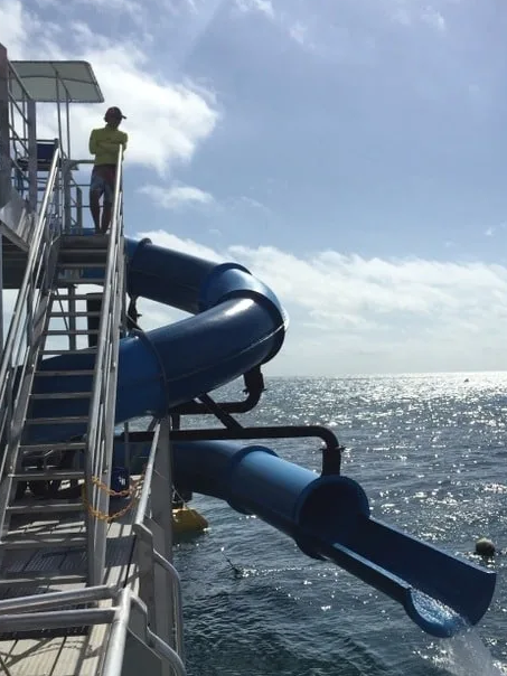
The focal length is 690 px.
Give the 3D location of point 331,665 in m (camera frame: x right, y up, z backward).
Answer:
(1.36, -5.67, -11.81)

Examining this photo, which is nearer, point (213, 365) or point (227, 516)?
point (213, 365)

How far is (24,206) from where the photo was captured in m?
9.18

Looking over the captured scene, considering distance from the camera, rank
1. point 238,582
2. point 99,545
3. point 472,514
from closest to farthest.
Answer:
1. point 99,545
2. point 238,582
3. point 472,514

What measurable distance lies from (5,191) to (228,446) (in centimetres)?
718

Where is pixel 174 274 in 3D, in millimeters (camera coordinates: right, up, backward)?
(-1550, 1233, -13492)

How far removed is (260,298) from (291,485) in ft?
10.5

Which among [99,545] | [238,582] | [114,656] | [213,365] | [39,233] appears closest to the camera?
[114,656]

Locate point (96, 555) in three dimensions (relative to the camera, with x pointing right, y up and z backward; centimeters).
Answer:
(-134, -187, -590)

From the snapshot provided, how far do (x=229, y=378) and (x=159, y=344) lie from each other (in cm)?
129

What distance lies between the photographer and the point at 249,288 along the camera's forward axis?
36.5ft

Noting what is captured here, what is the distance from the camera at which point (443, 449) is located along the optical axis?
44.0m

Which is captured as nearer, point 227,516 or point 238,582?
point 238,582

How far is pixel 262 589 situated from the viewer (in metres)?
16.2

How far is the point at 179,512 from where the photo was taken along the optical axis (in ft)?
70.0

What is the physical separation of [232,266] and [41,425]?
17.6 ft

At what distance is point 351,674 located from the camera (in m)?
11.4

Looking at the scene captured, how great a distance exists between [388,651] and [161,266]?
8328 mm

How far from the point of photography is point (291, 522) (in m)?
11.2

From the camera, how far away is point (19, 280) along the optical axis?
12.2m

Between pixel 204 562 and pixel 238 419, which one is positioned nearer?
pixel 204 562

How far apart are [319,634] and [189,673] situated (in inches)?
111

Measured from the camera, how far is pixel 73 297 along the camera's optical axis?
8838 mm
